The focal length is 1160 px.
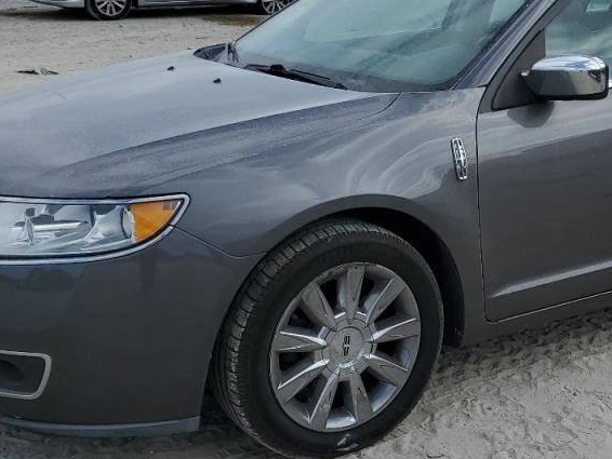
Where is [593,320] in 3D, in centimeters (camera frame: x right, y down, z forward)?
(116, 37, 462)

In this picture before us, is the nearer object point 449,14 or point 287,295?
point 287,295

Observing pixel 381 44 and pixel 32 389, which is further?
pixel 381 44

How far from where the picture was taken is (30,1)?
18.1 meters

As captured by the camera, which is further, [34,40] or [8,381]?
[34,40]

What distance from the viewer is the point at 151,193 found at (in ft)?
10.5

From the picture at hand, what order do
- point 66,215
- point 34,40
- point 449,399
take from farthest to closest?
1. point 34,40
2. point 449,399
3. point 66,215

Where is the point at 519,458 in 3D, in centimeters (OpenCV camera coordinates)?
(66, 71, 353)

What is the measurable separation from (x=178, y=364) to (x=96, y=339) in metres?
0.24

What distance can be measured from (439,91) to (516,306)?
30.1 inches

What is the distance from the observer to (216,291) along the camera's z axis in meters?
3.24

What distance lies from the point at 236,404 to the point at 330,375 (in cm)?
30

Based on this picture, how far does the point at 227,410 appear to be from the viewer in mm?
3445

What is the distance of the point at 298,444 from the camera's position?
3457 mm

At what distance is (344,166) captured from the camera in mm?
3387

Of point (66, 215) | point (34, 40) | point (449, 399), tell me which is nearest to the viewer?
point (66, 215)

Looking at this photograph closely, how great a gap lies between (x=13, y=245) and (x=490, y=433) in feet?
5.17

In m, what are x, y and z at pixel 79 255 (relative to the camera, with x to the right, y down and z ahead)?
(-0.60, 0.07, 3.19)

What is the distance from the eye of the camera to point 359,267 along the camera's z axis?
344 centimetres

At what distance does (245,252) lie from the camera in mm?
3241

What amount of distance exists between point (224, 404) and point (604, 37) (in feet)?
5.97

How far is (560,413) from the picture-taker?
381 centimetres

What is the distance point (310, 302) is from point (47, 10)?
15.9m
